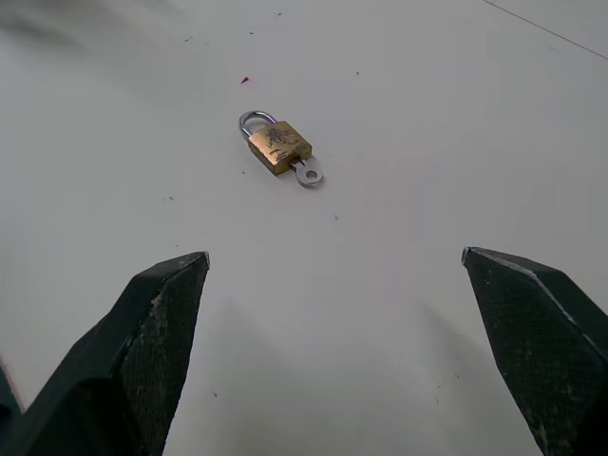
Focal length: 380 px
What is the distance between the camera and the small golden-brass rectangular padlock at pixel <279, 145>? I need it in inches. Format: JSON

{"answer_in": 7}

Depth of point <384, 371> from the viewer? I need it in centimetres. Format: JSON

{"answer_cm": 12}

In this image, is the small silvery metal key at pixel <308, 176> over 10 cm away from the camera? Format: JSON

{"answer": true}

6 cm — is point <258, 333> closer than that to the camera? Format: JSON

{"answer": false}

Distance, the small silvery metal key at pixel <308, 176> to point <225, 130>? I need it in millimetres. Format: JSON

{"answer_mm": 48}

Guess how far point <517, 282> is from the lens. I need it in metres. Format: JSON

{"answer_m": 0.08}

